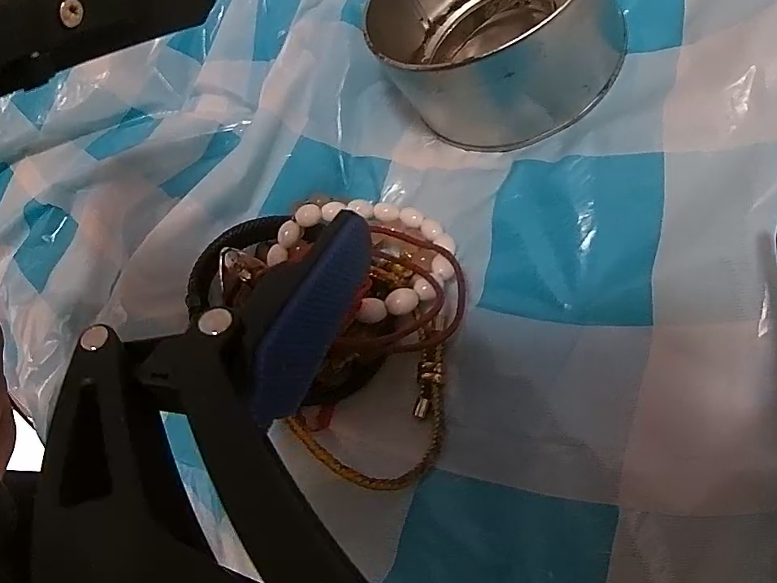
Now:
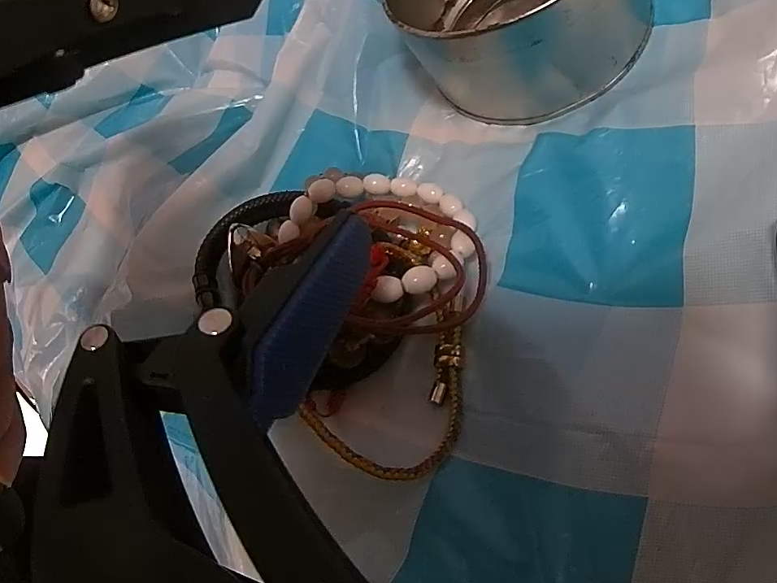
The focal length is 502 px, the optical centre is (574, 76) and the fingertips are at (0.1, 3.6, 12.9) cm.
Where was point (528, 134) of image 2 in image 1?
[505, 161]
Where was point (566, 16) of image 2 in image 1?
[539, 48]
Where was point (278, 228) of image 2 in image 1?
[267, 251]
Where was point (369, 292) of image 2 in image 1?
[354, 313]
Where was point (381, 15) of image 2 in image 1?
[363, 44]
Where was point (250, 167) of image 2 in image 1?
[239, 191]
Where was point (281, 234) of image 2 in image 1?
[270, 257]
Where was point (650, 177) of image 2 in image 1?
[621, 202]
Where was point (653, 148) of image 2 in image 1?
[624, 174]
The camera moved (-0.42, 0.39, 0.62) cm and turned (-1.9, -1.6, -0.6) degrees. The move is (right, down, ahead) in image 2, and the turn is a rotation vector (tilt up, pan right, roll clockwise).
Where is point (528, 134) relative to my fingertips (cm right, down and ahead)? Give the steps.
Match in image 1: (505, 161)
Lens distortion: small
Without the rotation = (505, 161) rotated by (1.9, 1.6, 0.6) degrees = (519, 143)
Parallax in x = 519 − 528 = -9 px, too small to triangulate
Estimated depth ≈ 16.6 cm
Right of the camera = (x − centre x) × depth / focal length = (528 − 574) × 16.6 / 502 = -1.5 cm
Down from the camera = (y − centre y) × depth / focal length = (134 − 76) × 16.6 / 502 = 1.9 cm
Offset = (right, down, depth) − fingertips = (-1.5, 1.9, 16.6) − (0.1, 3.6, 12.9) = (-1.6, -1.7, 3.7) cm
Between the fingers? no
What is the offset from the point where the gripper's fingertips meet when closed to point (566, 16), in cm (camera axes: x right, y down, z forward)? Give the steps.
Match in image 1: (539, 48)
Lens distortion: small
Without the rotation = (539, 48) rotated by (1.9, 1.6, 0.6) degrees = (553, 31)
Parallax in y = 31 − 16 = 15 px
Pixels from centre = 31 − 76 = -45 px
Depth = (focal length × move down − pixels from centre × move ahead) / parallax = (502 × 0.39 − (-45) × 0.62) / 15 = (195.78 − (-27.9)) / 15 = 223.68 / 15 = 14.9 cm
Right of the camera = (x − centre x) × depth / focal length = (566 − 574) × 14.9 / 502 = -0.2 cm
Down from the camera = (y − centre y) × depth / focal length = (16 − 76) × 14.9 / 502 = -1.8 cm
Offset = (right, down, depth) − fingertips = (-0.2, -1.8, 14.9) − (0.1, 3.6, 12.9) = (-0.3, -5.4, 2.0) cm
Between the fingers? no
